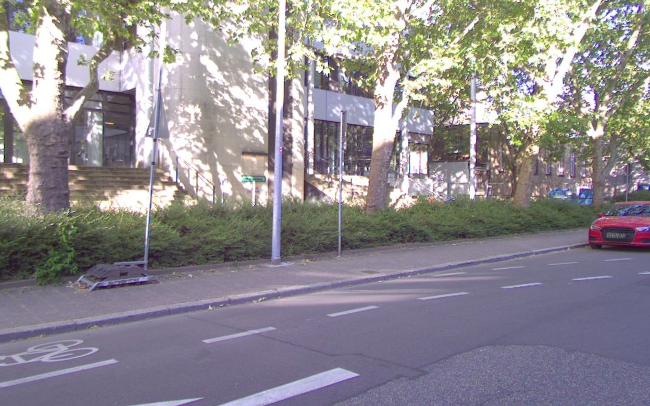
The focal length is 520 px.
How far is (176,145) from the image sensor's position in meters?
18.6

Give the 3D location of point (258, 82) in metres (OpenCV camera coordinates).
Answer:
(-2.67, -4.62, 20.44)

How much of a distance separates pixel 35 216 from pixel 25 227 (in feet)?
1.10

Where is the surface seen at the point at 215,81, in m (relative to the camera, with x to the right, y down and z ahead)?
(-4.10, -4.35, 19.00)

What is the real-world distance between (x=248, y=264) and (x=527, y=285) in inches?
194

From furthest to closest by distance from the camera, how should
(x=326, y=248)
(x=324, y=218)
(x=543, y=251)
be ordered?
1. (x=543, y=251)
2. (x=324, y=218)
3. (x=326, y=248)

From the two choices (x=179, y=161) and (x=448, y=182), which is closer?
(x=179, y=161)

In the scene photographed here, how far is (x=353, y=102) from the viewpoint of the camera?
105ft

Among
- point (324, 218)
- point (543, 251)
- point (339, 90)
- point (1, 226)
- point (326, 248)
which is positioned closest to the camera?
point (1, 226)

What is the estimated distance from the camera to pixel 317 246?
11.7 meters

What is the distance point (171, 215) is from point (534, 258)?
8.93 metres

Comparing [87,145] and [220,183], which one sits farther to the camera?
[87,145]

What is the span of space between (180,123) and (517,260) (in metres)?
12.0

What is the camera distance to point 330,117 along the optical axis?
1204 inches

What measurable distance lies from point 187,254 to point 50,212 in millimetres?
2590

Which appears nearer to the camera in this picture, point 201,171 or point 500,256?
point 500,256

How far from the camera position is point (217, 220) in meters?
10.9

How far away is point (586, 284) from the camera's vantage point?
9379 millimetres

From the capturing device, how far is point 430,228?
1512 centimetres

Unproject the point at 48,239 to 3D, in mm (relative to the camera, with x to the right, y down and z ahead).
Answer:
(-4161, 530, 7443)

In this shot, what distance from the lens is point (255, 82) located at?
2037 cm

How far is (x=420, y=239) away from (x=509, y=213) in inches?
232

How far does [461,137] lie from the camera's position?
45.3 metres
